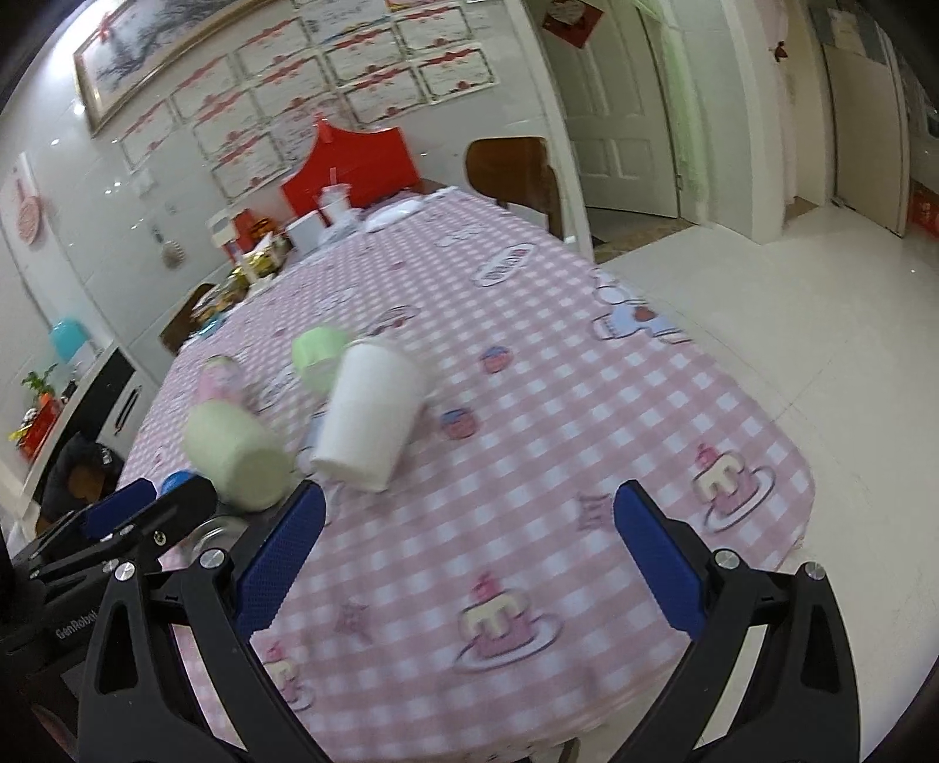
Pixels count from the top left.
I need the length of the cup seen at (x=382, y=388). Report lengths in inches. Just the number. 4
Can I get the width of the cup seen at (x=382, y=388)? Report lengths in inches. Just the number. 2
Let me know the depth of the cup seen at (x=382, y=388). Report lengths in inches. Just the number. 9
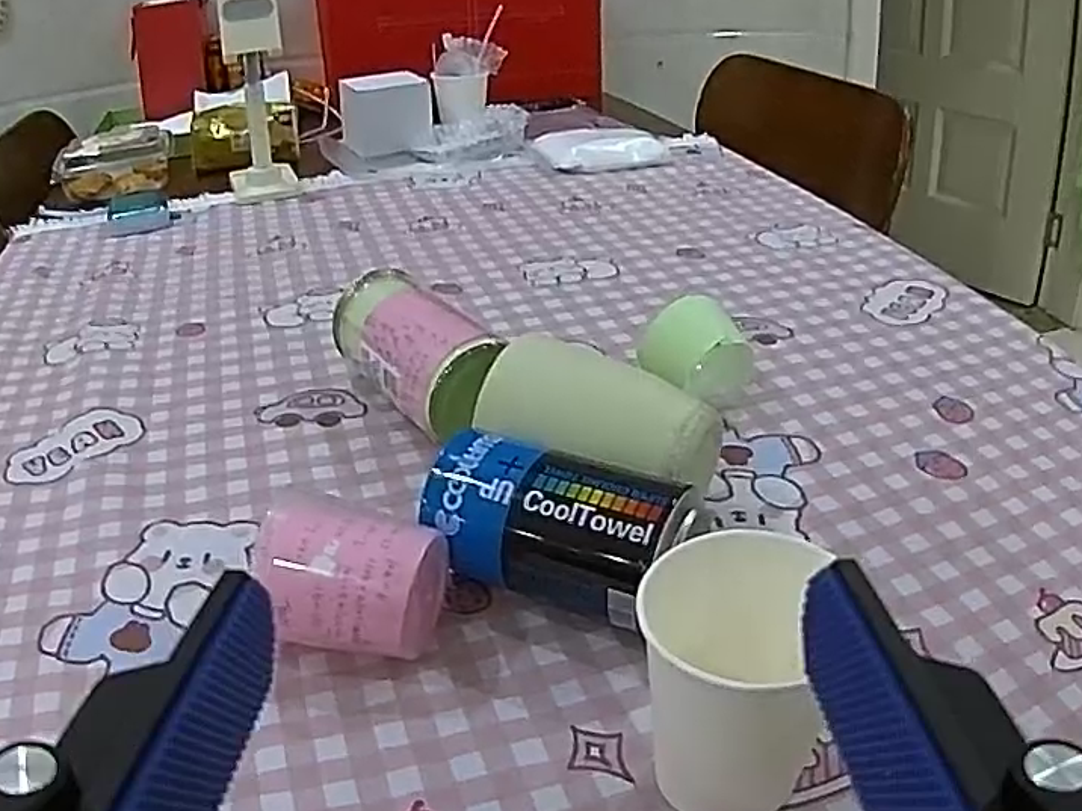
Can I get the width of the pink cup seen at (x=354, y=582)? Report lengths in inches. Just the number. 3
Let me know the depth of the pink cup seen at (x=354, y=582). Report lengths in inches. Just the number. 14
